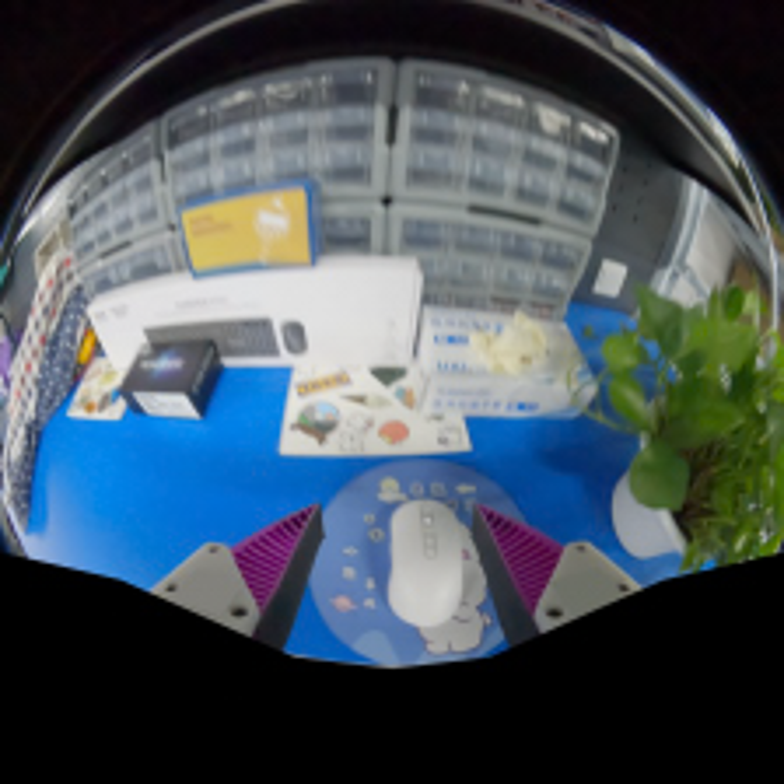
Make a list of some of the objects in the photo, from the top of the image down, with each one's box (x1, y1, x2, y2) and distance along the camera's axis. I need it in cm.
- yellow box: [182, 182, 318, 276], 24.8 cm
- clear plastic drawer cabinet: [322, 203, 385, 256], 31.6 cm
- clear plastic drawer cabinet: [388, 206, 592, 318], 35.6 cm
- blue and white box: [416, 308, 595, 420], 31.1 cm
- crumpled white glove: [469, 312, 546, 374], 30.6 cm
- small black box: [119, 340, 220, 420], 30.0 cm
- sticker sheet: [280, 368, 472, 458], 34.8 cm
- round blue mouse pad: [312, 458, 522, 665], 23.1 cm
- white computer mouse: [388, 500, 462, 626], 20.9 cm

